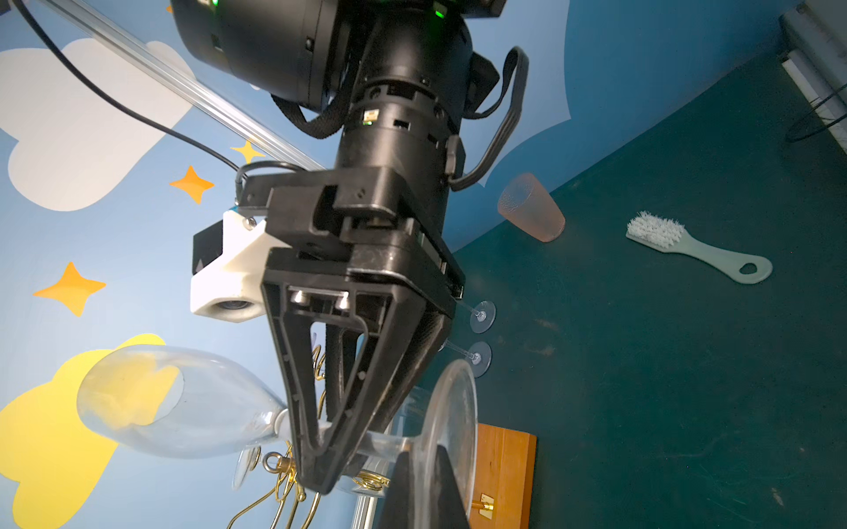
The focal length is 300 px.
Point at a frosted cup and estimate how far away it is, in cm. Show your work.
Position in the image: (527, 206)
Edge pixels: (507, 185), (558, 235)
Size in pixels = √((558 - 507)² + (235 - 185)²) = 71 px
Actual size ≈ 12.9 cm
Distance = focal length · actual size / size in pixels = 300 · 12.9 / 71 = 54.5 cm
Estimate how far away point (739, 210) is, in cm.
35.0
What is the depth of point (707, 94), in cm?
43.9
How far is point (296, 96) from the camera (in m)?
0.14
